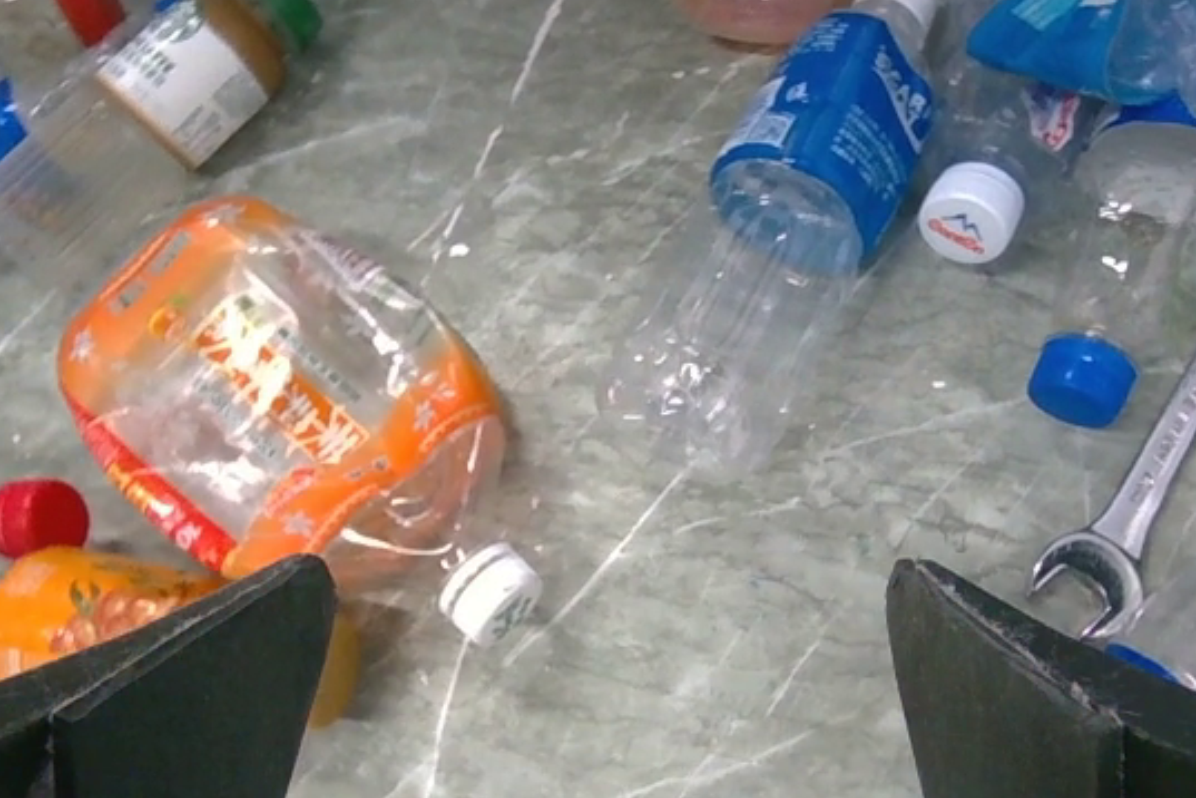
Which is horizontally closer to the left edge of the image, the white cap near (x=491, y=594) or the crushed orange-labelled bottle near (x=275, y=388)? the crushed orange-labelled bottle
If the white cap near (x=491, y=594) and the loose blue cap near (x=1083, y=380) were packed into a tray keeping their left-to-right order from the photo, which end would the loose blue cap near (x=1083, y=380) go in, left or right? right
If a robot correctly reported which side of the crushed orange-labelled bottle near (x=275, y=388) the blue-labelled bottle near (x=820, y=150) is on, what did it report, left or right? right
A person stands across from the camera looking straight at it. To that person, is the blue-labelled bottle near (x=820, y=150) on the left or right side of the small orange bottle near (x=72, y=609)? left
